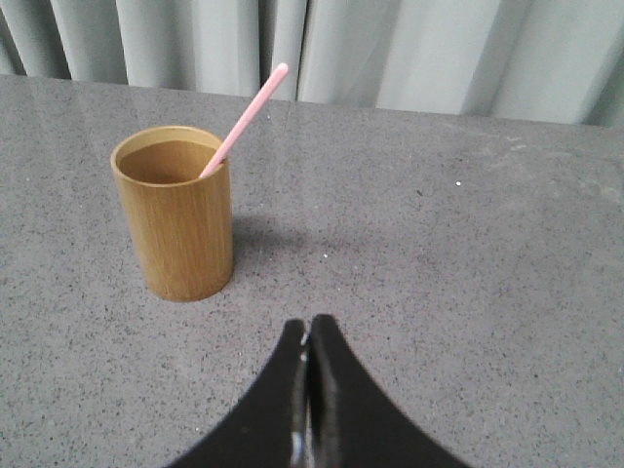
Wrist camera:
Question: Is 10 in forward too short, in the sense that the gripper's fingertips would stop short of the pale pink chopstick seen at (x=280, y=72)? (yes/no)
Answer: No.

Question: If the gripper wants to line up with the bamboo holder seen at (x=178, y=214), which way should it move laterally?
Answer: Left.

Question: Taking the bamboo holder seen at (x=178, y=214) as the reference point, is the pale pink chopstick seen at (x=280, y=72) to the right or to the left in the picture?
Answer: Right.

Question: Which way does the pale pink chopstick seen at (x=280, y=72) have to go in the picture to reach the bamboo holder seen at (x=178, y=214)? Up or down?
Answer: Down.

